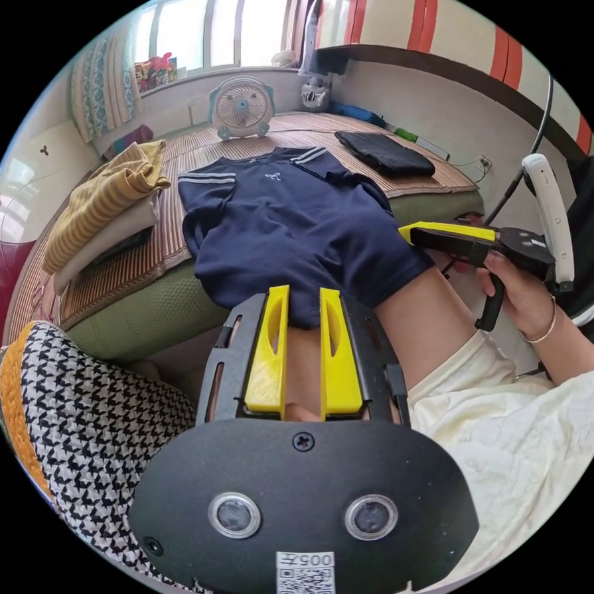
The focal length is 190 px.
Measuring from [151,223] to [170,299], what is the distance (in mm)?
164

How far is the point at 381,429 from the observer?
47 mm

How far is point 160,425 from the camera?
1.053ft

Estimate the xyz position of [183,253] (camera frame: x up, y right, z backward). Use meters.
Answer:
(0.082, -0.216, -0.314)

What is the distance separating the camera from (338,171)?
451 mm

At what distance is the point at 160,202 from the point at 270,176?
0.32 metres

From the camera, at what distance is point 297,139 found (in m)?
0.67

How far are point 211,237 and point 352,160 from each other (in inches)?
22.74

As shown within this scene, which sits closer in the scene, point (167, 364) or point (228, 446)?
point (228, 446)

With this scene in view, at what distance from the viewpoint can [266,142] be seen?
64.0cm

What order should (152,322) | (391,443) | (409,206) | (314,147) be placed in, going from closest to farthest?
(391,443)
(152,322)
(409,206)
(314,147)

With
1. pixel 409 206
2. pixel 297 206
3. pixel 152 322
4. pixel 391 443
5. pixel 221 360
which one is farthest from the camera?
pixel 409 206

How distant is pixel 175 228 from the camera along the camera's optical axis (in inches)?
13.65

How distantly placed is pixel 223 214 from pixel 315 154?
398 mm

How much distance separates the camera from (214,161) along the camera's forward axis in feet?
1.59

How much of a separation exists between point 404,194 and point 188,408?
98.1 cm

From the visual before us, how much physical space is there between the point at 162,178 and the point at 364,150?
64.7 cm

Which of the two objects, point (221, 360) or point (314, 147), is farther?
point (314, 147)

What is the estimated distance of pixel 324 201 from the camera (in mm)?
417

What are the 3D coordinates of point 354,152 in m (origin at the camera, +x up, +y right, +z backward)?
(0.540, 0.207, -0.553)

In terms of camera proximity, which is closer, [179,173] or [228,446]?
[228,446]

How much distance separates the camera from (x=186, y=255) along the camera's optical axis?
31.3 centimetres

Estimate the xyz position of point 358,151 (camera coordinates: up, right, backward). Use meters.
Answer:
(0.528, 0.213, -0.534)
